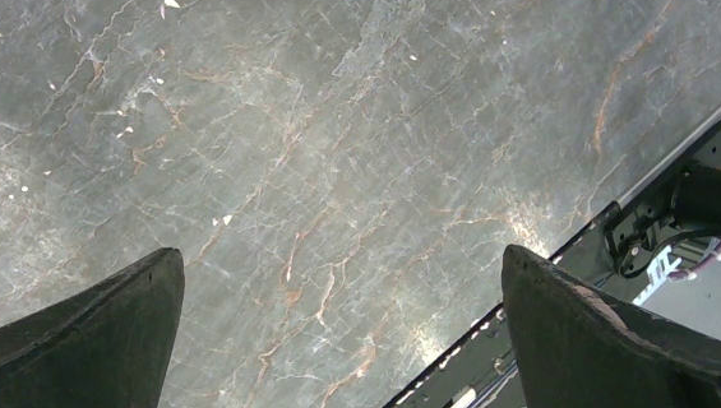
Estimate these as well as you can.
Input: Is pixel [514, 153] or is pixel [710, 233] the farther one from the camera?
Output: pixel [710, 233]
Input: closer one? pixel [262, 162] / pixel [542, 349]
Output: pixel [542, 349]
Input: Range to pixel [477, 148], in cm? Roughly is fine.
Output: 42
